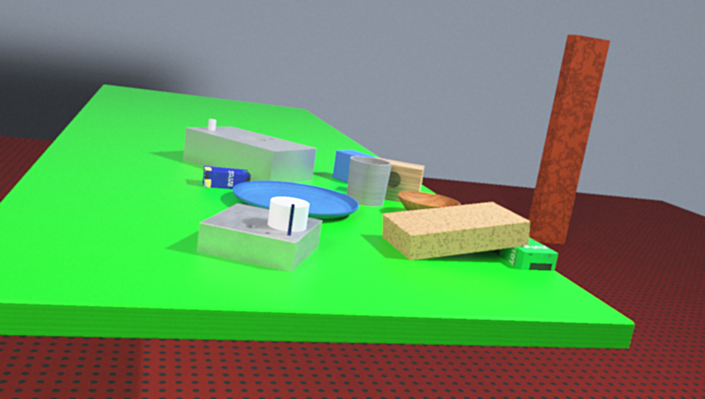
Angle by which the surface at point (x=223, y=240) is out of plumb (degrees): 0
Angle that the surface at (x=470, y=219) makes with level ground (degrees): 9
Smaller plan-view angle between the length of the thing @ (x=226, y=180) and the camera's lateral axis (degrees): 17
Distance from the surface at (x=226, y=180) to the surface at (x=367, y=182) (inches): 7.9
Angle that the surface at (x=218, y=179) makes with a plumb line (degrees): 0
